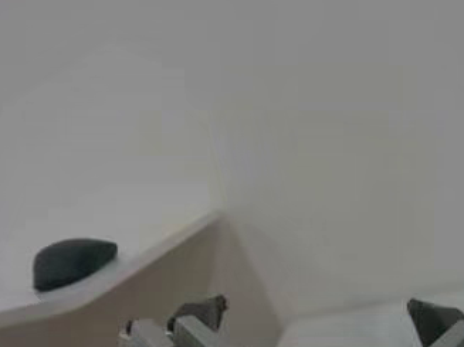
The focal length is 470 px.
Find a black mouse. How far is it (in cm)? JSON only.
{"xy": [68, 259], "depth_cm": 46.3}
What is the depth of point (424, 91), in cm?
63.3
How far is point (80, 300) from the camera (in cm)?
42.7
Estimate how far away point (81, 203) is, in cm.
77.6
